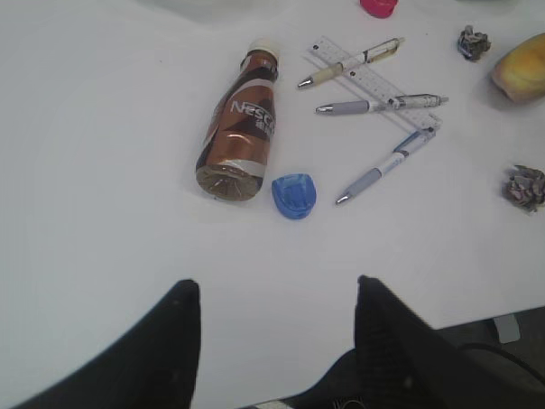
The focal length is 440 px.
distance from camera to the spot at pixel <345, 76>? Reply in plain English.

The estimated depth of the spot at pixel <345, 76> from the camera is 0.475 meters.

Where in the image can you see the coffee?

<241, 137>

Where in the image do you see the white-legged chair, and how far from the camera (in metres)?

I'd need a view that shows the white-legged chair, and this one doesn't.

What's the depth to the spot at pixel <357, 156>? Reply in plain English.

The camera is separated from the spot at pixel <357, 156> by 0.441 meters.

